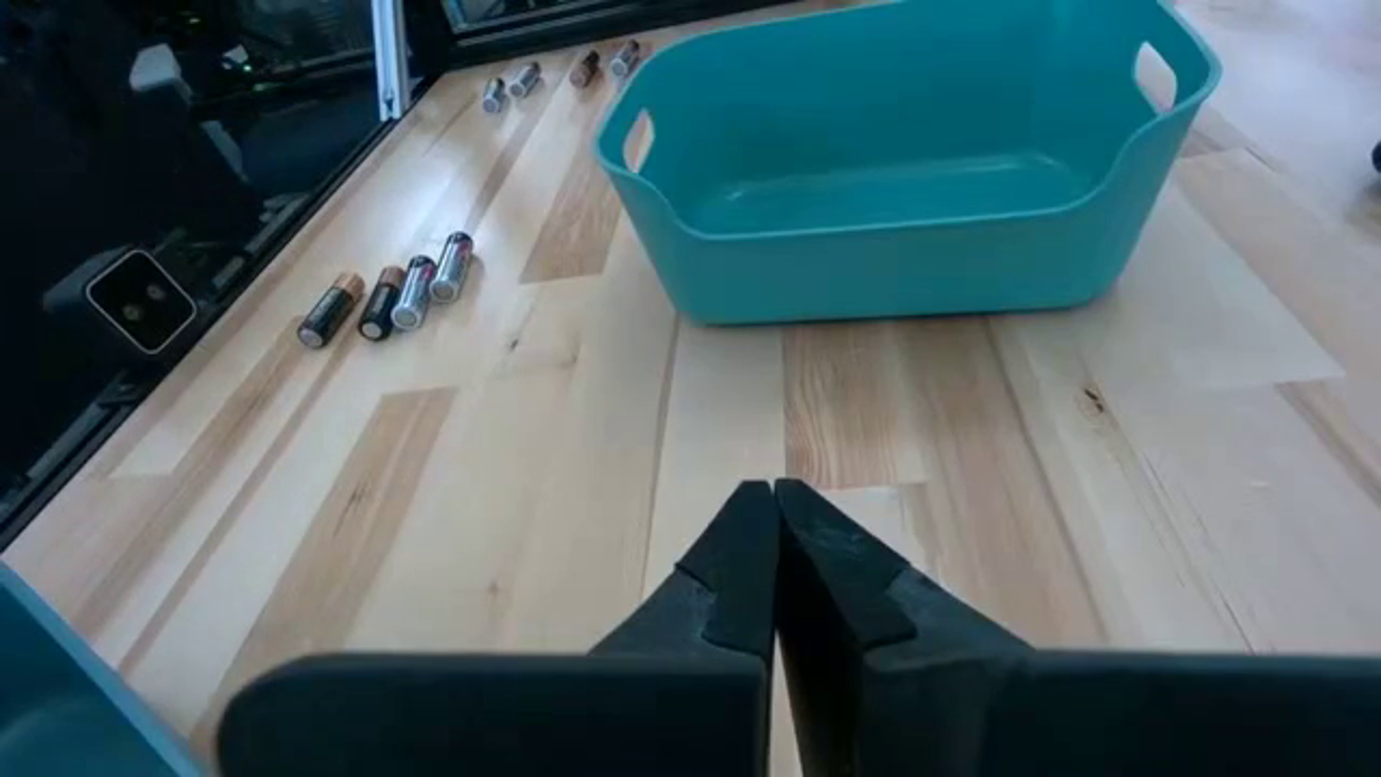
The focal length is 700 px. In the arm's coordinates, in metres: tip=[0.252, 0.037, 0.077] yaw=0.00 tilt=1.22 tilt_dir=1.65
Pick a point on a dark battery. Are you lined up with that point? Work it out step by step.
Dark battery: pixel (376, 320)
Spot straight below the gripper: (821, 750)
Gap right in the image ~ -0.189 m
Gap up in the image ~ 0.210 m
Image right, in the arm's axes = (cos(yaw), sin(yaw)) = (cos(0.00), sin(0.00)) = (1.000, 0.000)
Image up, in the arm's axes = (-sin(yaw), cos(yaw)) = (0.000, 1.000)
Move = gap right * image right + gap up * image up = -0.189 * (1.000, 0.000) + 0.210 * (0.000, 1.000) = (-0.189, 0.210) m
Goal = tip + move = (0.252, 0.037) + (-0.189, 0.210) = (0.063, 0.247) m
Length of the move = sqrt((-0.189)**2 + 0.210**2) = 0.283 m
Lined up (within 0.02 m)? 0.283 >= 0.02, so no
